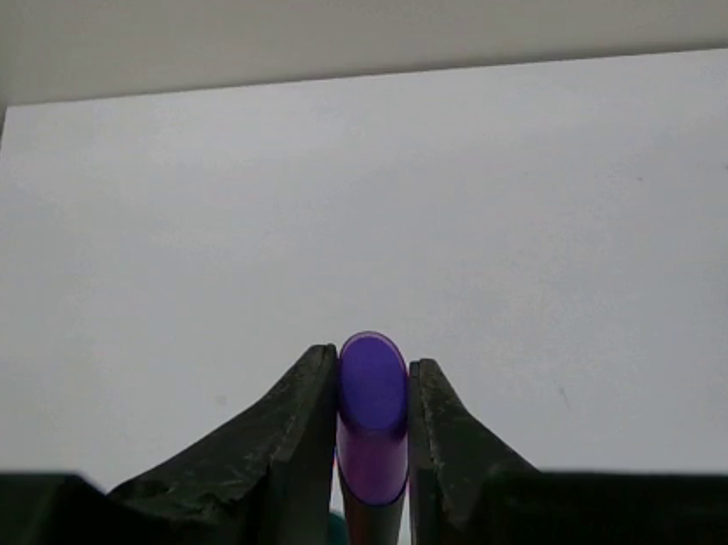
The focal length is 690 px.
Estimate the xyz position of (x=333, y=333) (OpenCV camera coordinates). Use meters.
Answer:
(-0.020, 0.040, 0.451)

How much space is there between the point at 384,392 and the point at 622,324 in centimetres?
38.4

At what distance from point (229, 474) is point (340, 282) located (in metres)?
0.392

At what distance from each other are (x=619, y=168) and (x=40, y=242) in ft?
1.439

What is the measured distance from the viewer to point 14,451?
1.324ft

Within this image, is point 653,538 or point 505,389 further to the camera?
point 505,389

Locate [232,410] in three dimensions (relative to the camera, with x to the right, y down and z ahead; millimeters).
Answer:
(-80, 84, 420)

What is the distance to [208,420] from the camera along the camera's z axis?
0.416 m

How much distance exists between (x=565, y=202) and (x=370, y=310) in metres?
0.179

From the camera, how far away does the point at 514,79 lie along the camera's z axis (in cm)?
59.8

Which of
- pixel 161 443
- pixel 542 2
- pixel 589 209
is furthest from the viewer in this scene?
pixel 542 2

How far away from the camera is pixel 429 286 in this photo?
47.4 centimetres

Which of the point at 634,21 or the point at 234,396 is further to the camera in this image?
the point at 634,21

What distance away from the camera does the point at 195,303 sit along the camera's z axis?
0.463 metres

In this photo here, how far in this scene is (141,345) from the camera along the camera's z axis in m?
0.444

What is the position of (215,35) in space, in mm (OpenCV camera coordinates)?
(-116, -185, 546)

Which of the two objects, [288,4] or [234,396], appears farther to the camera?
[288,4]

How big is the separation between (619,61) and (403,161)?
0.239 m

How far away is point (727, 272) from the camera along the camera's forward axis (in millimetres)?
486

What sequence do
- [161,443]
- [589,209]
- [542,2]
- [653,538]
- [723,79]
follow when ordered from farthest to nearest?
[723,79], [542,2], [589,209], [161,443], [653,538]

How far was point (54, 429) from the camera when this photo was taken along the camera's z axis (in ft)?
1.350

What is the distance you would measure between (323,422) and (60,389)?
37.4 centimetres

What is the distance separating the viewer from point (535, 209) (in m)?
0.516
